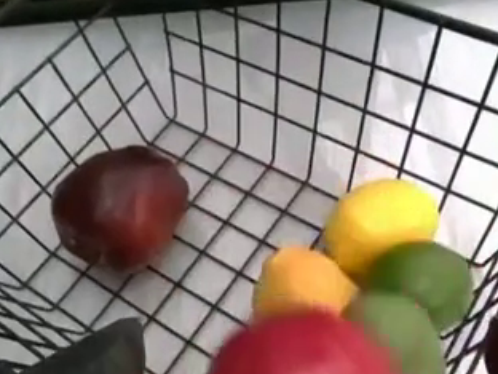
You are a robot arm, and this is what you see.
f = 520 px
Taking its longest dimension, the yellow fruit located at (383,216) measures about 6.0 centimetres.
In the real scene, the green round fruit located at (418,269) and the yellow fruit located at (383,216) are separated by 3.4 centimetres, point to point.
Along the camera's viewing axis, the yellow fruit located at (383,216) is 25.1 centimetres out.
The green round fruit located at (418,269) is at a depth of 23.2 centimetres.
